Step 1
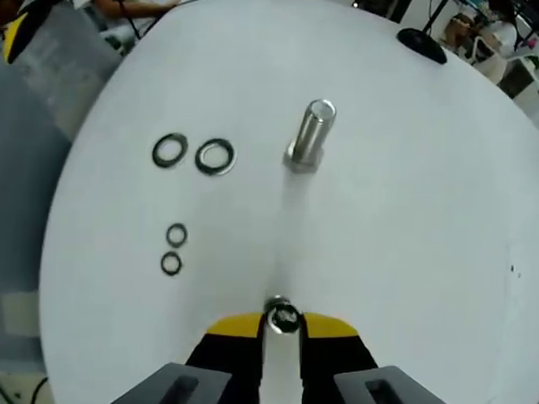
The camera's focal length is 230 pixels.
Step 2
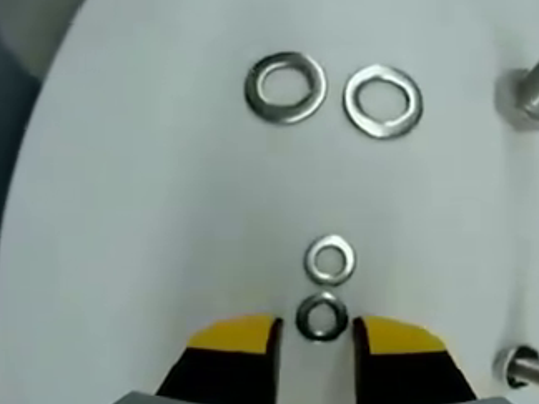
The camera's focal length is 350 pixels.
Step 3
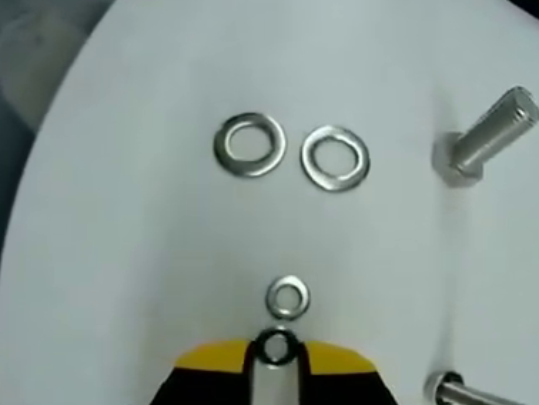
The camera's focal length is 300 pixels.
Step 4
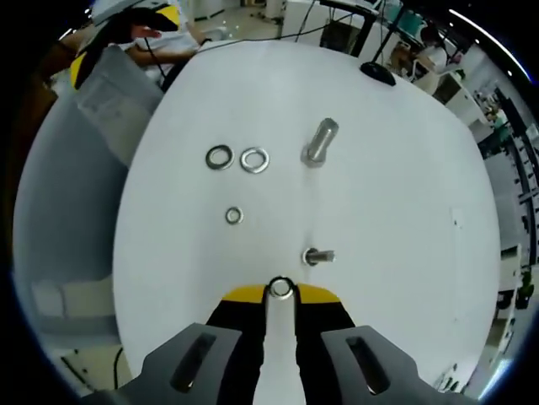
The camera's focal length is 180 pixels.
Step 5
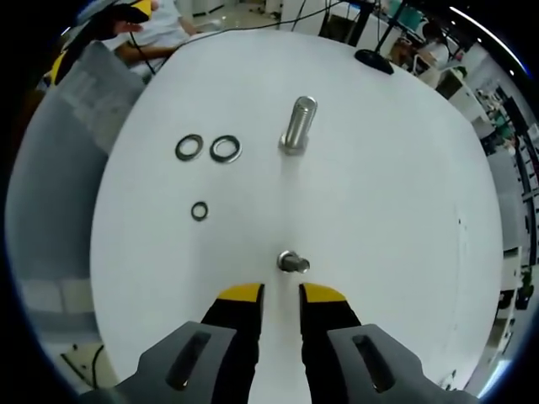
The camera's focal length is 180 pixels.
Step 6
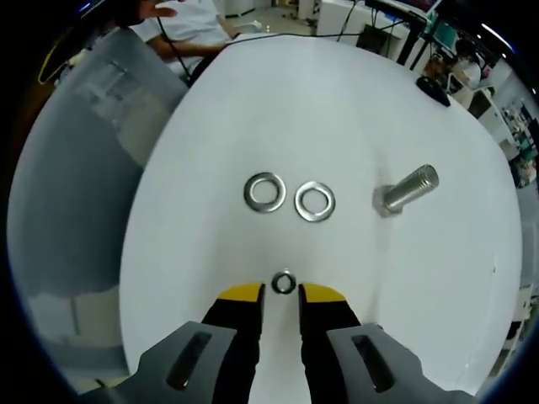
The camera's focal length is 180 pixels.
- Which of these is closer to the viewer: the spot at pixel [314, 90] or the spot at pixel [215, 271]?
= spot at pixel [215, 271]
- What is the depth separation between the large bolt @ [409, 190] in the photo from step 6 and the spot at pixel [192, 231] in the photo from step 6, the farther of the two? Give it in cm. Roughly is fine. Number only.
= 4
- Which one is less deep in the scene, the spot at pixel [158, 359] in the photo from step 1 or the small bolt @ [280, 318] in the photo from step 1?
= small bolt @ [280, 318] in the photo from step 1
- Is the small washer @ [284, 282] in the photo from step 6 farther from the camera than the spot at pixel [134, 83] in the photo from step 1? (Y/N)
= N
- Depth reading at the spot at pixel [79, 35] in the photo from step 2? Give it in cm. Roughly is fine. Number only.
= 17
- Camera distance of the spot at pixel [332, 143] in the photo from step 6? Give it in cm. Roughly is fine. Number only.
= 17
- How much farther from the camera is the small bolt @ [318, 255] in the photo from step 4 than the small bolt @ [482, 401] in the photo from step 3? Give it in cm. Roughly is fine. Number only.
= 8
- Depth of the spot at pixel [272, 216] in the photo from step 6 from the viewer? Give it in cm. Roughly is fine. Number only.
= 14
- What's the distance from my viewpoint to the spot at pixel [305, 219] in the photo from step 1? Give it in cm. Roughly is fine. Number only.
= 17
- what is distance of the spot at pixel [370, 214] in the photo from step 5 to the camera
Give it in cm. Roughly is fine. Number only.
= 18
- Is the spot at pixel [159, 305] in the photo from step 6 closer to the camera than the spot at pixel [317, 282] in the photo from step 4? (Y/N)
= Y
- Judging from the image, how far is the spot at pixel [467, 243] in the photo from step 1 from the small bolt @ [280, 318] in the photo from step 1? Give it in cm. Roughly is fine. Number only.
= 22
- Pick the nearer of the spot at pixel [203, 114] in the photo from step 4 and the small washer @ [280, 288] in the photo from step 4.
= small washer @ [280, 288] in the photo from step 4
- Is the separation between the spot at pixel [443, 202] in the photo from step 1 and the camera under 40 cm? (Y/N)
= Y
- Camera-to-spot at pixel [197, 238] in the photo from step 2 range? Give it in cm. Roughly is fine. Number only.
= 14
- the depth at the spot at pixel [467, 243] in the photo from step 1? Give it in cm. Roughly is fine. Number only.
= 18
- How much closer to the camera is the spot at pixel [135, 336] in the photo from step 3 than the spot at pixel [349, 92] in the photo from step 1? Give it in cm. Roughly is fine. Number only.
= 10
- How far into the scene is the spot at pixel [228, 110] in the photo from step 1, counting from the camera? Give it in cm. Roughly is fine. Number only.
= 20
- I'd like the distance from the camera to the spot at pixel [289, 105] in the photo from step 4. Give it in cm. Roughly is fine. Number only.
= 24
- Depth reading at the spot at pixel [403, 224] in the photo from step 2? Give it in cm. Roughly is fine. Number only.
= 13
